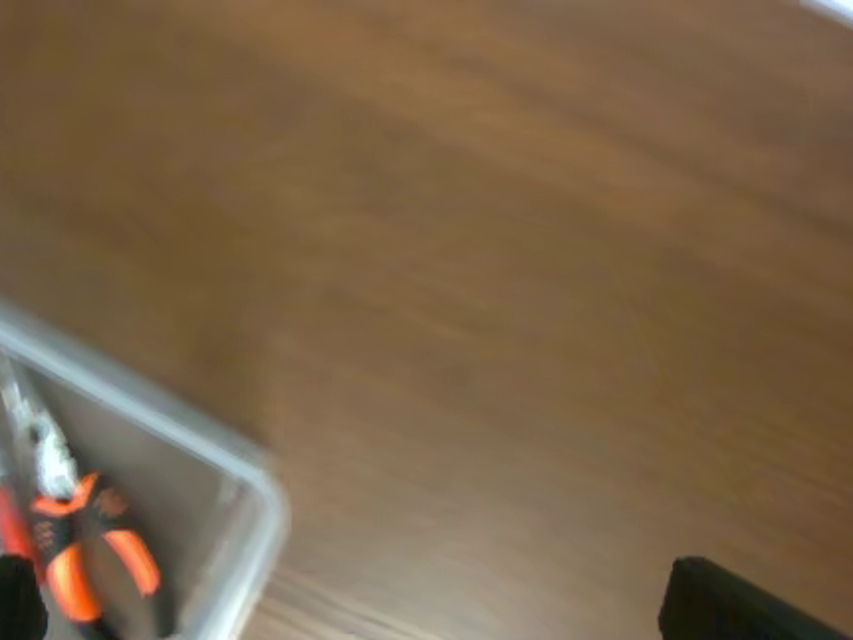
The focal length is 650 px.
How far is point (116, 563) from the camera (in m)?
0.331
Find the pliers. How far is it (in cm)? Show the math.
Position in the image: (74, 494)
Edge pixels: (32, 520), (114, 483)
Size in the image = sqrt((114 - 32)^2 + (520 - 483)^2) = 90 px
Real size: about 4.3 cm
Depth = focal length * real size / size in the image = 650 * 4.3 / 90 = 31.1 cm
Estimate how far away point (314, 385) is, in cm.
33.9
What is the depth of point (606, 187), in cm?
34.4
